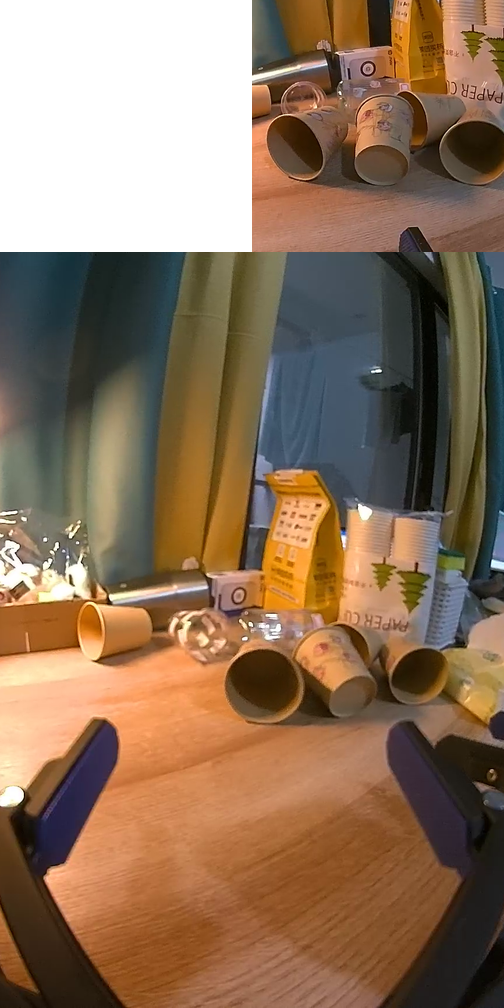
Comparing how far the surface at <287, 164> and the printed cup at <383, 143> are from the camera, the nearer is the printed cup at <383, 143>.
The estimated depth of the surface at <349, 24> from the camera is 0.556m.
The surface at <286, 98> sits 0.411m from the camera.
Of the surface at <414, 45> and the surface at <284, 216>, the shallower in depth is the surface at <284, 216>.
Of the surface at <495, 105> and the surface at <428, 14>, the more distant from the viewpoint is the surface at <428, 14>.
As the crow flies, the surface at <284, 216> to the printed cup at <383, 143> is 0.116m.
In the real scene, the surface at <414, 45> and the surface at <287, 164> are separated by 0.287m, point to point.
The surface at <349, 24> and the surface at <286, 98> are 0.235m apart.
